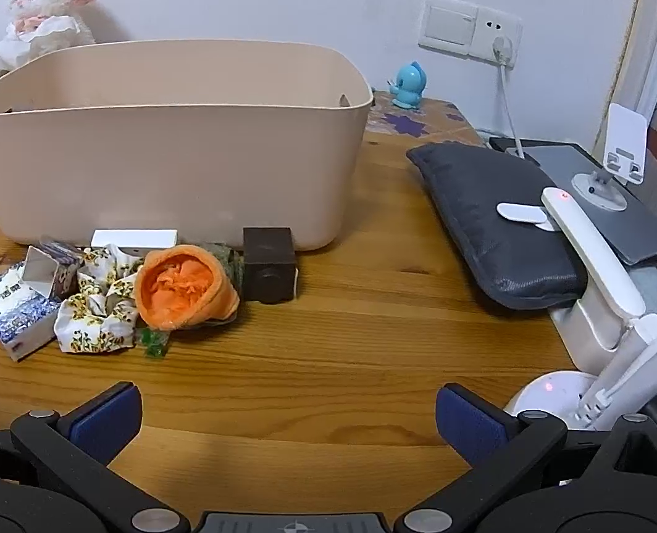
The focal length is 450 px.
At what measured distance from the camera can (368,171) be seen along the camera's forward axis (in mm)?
474

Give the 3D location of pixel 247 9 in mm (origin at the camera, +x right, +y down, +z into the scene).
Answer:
(-120, -403, 634)

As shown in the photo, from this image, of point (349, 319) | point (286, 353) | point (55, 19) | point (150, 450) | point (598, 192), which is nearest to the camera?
point (150, 450)

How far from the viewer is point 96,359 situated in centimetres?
24.3

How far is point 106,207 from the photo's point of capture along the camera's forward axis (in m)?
0.284

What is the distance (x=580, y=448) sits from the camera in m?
0.081

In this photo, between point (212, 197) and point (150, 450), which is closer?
point (150, 450)

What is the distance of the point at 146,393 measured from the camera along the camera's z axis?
23.2cm

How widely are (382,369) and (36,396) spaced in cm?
20.4

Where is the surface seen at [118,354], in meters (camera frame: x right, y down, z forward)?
(-0.124, 0.052, 0.249)

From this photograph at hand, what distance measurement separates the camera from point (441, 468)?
0.727 feet

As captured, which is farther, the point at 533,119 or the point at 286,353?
the point at 533,119

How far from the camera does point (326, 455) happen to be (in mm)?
220

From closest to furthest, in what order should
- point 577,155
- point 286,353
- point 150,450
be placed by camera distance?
point 150,450
point 286,353
point 577,155

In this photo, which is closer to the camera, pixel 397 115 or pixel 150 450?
pixel 150 450

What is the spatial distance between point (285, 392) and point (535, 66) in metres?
0.731

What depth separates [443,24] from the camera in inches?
25.89

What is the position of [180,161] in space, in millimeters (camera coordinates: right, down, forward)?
(-90, -65, 269)

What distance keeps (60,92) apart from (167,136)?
0.242 metres

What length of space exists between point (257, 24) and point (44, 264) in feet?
1.855

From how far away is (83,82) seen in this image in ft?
1.309

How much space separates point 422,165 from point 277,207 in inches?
7.62

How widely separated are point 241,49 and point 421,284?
0.930 feet
